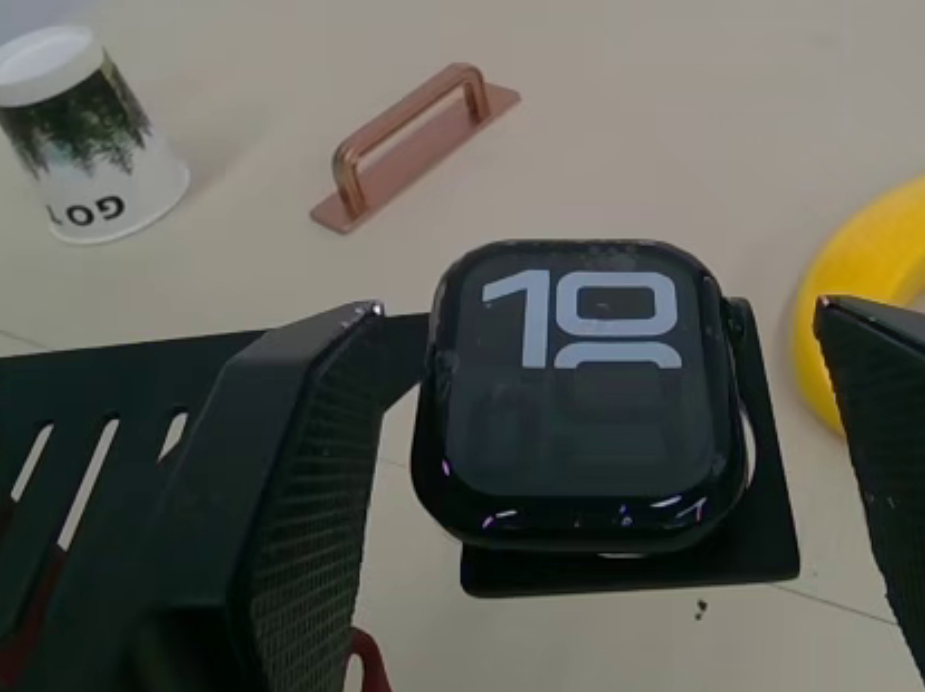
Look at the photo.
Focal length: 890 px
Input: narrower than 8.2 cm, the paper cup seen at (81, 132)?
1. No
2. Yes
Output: 2
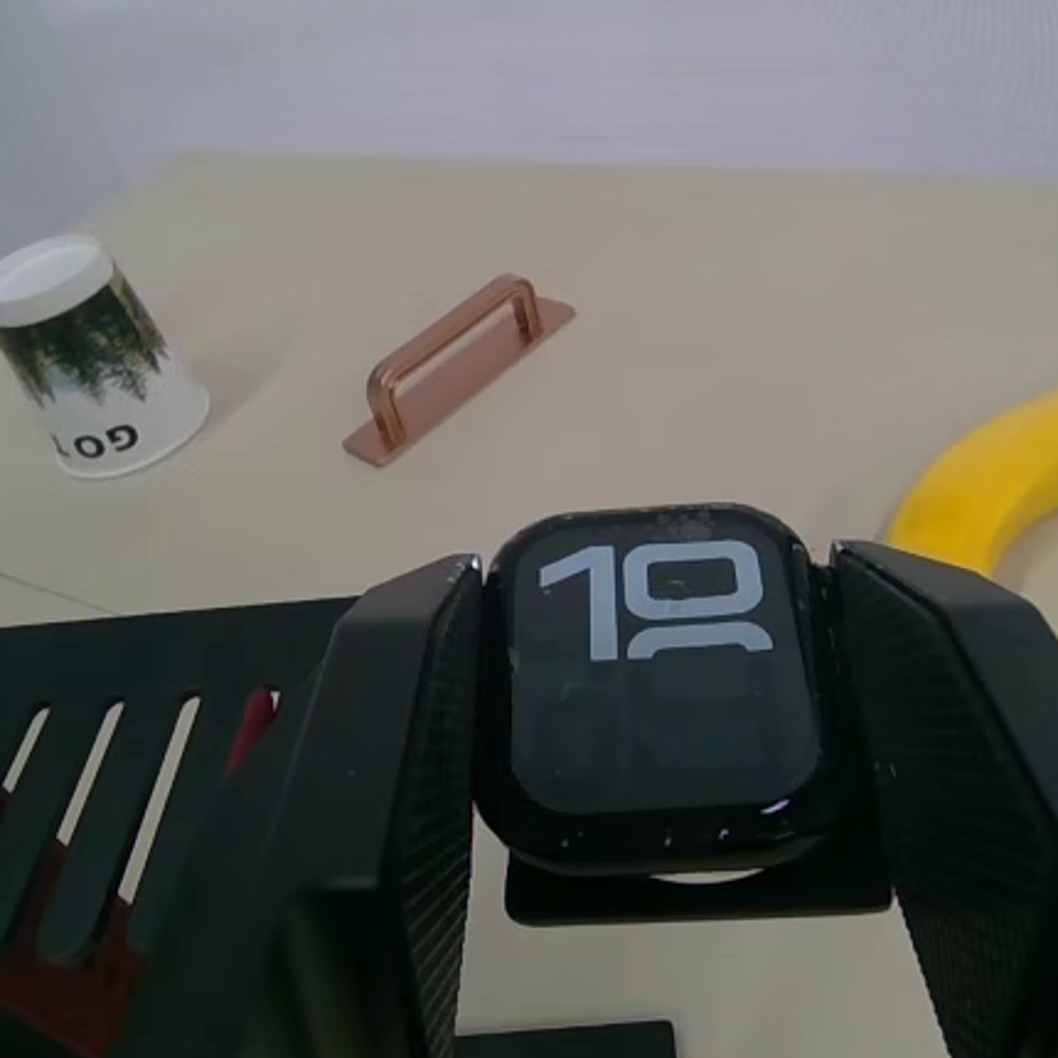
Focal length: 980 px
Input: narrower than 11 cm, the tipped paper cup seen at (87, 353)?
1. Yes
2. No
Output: 1
